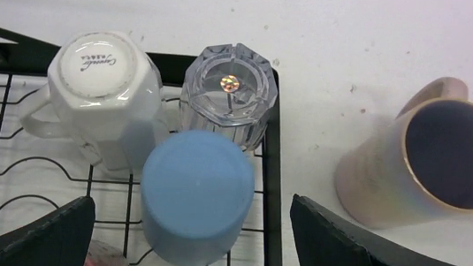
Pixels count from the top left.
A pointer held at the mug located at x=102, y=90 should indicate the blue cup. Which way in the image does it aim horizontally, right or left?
right
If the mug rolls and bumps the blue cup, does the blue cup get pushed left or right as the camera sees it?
right
